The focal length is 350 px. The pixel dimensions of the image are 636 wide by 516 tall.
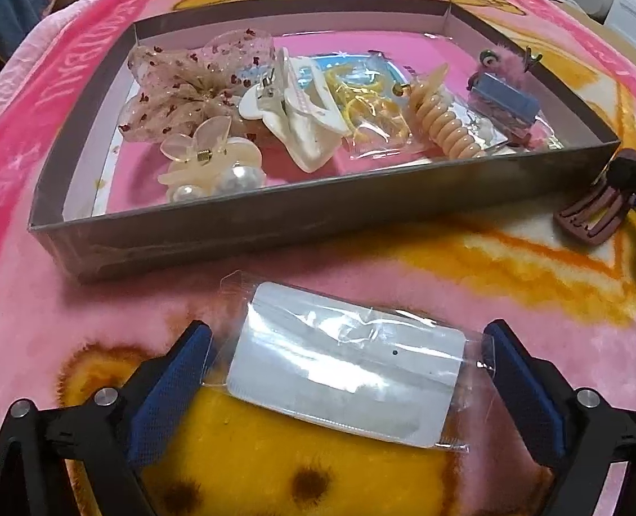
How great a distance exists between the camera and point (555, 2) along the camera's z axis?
1.853ft

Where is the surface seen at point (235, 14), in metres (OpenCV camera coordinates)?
(-0.074, -0.203, 0.234)

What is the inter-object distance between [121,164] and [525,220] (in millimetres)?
217

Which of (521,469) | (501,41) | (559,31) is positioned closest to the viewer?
(521,469)

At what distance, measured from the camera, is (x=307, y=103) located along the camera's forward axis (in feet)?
0.47

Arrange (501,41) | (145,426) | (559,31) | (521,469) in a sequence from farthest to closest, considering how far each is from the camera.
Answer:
(559,31) > (501,41) > (521,469) > (145,426)

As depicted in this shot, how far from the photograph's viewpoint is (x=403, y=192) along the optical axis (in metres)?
0.13

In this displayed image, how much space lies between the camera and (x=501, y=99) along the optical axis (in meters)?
0.17

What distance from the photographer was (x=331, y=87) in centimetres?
17.4

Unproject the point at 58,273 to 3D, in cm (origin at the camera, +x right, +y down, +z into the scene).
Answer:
(-12.3, 1.0, 13.0)

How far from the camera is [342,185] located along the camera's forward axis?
115mm

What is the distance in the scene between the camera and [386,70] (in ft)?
0.71

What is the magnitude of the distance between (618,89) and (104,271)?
1.802 feet

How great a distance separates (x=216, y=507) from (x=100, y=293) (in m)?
0.10

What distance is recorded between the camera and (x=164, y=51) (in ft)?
0.51

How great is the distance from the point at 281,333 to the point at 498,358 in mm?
70

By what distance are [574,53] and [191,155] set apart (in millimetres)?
510

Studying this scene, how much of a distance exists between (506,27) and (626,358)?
1.438 feet

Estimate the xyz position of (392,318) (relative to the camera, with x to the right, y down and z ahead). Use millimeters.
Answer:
(24, 20, 110)

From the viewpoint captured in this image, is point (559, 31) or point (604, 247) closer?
point (604, 247)

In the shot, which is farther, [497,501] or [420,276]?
[420,276]

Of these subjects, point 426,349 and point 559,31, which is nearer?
point 426,349

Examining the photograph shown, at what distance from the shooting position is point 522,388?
7.9 centimetres
